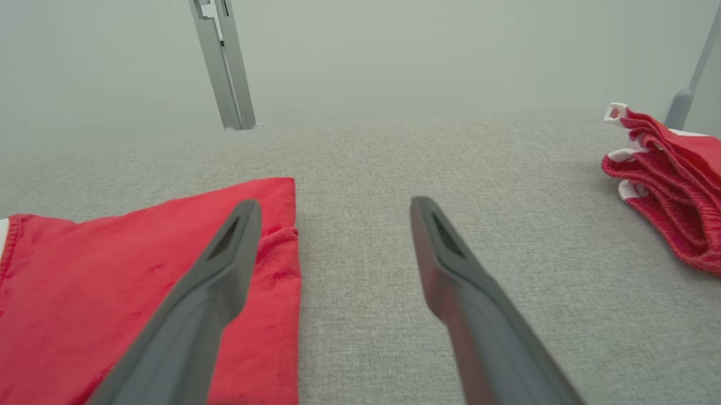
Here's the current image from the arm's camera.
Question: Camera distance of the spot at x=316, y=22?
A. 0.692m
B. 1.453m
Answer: A.

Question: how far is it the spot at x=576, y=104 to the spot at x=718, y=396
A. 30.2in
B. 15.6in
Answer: A.

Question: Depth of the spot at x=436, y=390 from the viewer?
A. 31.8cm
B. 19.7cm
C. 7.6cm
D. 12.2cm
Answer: B.

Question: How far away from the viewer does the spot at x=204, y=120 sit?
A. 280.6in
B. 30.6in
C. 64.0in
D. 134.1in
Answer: B.

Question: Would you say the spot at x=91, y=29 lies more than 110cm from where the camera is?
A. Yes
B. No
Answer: B.

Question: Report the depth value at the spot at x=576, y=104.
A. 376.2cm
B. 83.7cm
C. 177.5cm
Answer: B.

